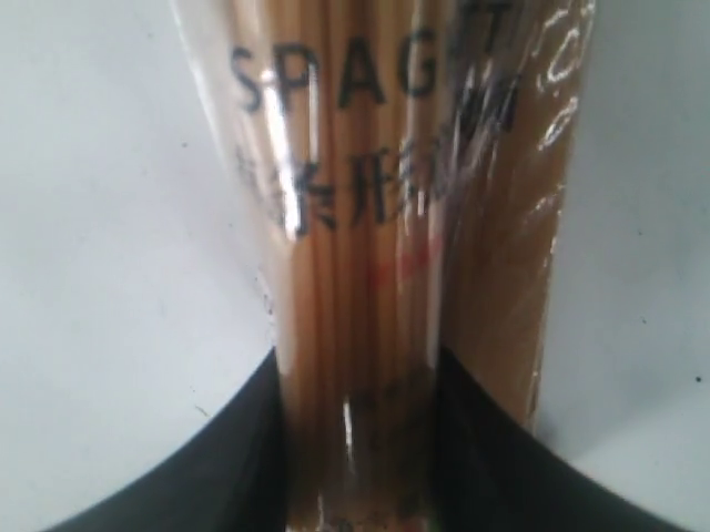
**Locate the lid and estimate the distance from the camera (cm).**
I don't see any lid in this image.

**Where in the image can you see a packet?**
(388, 222)

